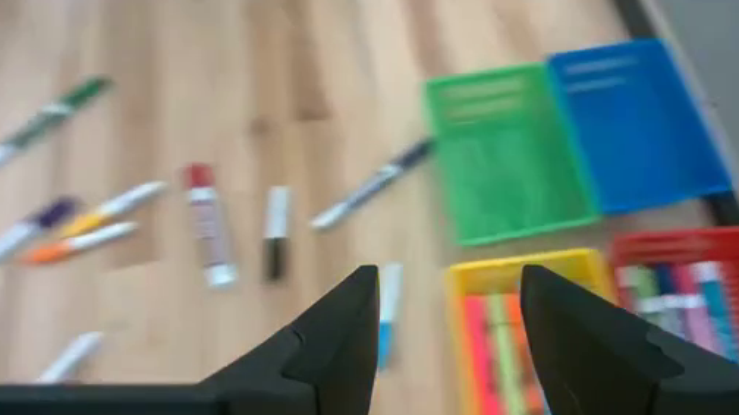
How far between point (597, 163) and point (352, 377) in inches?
16.26

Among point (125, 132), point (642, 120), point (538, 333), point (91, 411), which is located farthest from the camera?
point (125, 132)

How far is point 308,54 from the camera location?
0.50 metres

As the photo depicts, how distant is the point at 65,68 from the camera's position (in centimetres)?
51.8

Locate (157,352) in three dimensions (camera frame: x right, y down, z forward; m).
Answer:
(-0.171, 0.118, 0.400)

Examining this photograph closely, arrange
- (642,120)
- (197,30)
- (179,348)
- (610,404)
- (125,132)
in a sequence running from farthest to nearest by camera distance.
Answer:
(197,30), (125,132), (642,120), (179,348), (610,404)

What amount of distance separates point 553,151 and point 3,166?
1.693ft

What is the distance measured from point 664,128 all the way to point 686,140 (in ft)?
0.09

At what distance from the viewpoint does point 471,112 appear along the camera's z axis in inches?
17.43

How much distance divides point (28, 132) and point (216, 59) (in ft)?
0.63

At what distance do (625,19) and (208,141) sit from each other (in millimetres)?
450

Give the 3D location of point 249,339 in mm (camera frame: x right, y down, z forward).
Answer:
(-97, 108, 398)

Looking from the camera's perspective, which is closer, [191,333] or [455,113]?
[191,333]

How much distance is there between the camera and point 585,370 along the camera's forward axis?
0.240 ft

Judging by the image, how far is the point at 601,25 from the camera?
0.49m

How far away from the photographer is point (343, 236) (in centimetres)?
42.3

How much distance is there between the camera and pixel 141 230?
0.44 meters

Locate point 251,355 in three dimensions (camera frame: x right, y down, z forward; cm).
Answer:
(-1.6, 2.1, 6.8)

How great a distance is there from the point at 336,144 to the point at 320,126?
0.084 ft

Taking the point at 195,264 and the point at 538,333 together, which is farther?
the point at 195,264

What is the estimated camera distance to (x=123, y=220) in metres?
0.45

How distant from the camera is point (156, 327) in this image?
16.06 inches

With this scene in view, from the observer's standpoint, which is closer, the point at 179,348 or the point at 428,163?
the point at 179,348
